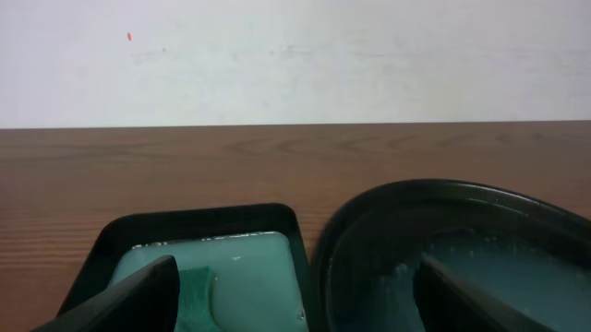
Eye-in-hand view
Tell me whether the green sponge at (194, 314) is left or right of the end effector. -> left
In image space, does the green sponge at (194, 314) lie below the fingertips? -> Yes.
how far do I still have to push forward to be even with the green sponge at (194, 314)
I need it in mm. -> Still 85 millimetres.
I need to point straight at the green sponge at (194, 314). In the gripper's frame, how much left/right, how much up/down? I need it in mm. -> Move the gripper 79 millimetres to the left and 132 millimetres down.
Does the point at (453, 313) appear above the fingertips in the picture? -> No.
